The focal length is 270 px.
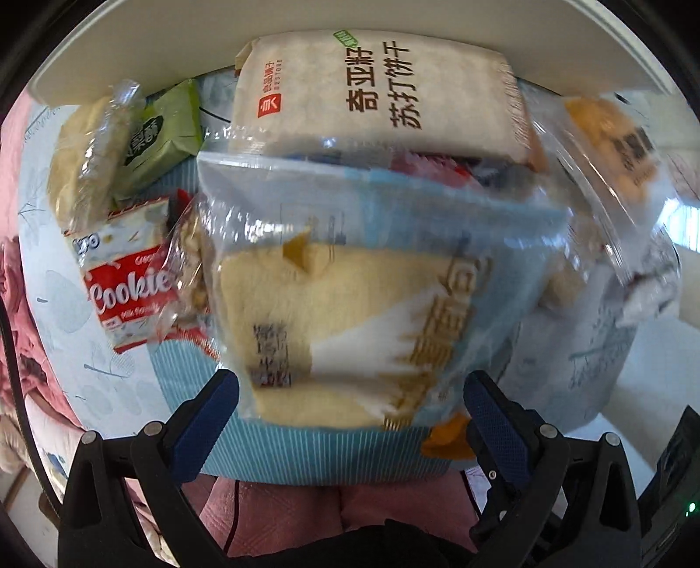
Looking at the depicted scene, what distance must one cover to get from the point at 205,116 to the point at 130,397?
273 millimetres

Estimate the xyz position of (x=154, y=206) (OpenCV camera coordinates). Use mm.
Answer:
(-130, -60, 139)

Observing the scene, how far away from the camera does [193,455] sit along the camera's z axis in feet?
0.22

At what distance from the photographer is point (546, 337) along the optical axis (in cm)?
19.0

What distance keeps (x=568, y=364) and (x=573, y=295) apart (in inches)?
3.28

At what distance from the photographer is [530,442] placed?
5.8 cm

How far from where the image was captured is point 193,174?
13.9 centimetres

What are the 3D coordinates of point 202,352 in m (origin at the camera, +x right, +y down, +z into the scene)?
(-0.111, 0.043, 0.182)

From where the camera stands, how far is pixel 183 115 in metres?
0.12

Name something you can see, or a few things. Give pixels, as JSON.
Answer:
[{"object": "green packet", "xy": [162, 136]}, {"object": "tray", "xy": [131, 48]}, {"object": "matte beige cracker pack", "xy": [376, 92]}, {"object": "clear bread bag", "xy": [350, 306]}, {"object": "red cookie pack", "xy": [131, 284]}]

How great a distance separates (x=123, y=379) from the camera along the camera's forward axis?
0.632ft

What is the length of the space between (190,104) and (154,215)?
0.256 feet

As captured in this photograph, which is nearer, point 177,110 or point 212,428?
point 212,428

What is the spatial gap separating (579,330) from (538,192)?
5.79 inches

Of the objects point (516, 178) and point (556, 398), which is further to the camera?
point (556, 398)

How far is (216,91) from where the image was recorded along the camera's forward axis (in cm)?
11.9

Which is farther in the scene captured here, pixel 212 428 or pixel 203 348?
pixel 203 348

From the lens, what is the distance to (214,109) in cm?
12.4
